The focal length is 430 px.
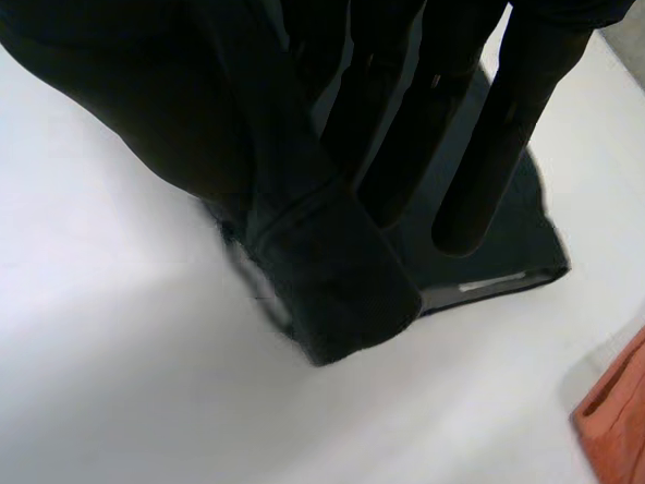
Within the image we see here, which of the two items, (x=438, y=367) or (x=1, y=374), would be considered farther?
(x=438, y=367)

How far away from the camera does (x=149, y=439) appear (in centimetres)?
21.3

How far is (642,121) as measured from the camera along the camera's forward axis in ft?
1.78

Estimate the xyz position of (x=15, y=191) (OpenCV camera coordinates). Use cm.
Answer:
(-17.0, -2.8, 23.5)

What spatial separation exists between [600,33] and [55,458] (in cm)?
76.0

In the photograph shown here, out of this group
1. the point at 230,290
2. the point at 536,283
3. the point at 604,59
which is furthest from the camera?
the point at 604,59

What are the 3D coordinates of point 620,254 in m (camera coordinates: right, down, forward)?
(0.285, 0.012, 0.407)

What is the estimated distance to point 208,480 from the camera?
0.706ft

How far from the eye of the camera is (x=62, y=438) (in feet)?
0.66

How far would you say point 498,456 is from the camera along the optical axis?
275mm

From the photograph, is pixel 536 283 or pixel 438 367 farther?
pixel 536 283

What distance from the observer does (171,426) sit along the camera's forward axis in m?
0.22

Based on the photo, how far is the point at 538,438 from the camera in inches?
11.45

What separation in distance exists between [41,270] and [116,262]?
3.6cm

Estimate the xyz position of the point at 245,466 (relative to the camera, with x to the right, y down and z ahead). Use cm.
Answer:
(-4.0, 11.7, 22.3)

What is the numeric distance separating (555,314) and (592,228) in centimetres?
11.9

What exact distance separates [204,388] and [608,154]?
0.49 m

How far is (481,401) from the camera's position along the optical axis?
0.29 metres

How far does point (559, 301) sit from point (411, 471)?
0.636 feet

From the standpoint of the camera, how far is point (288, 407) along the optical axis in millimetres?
242

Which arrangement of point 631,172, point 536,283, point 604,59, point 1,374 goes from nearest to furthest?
point 1,374, point 536,283, point 631,172, point 604,59

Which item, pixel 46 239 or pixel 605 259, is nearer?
pixel 46 239

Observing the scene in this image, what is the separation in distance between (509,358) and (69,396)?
279 millimetres
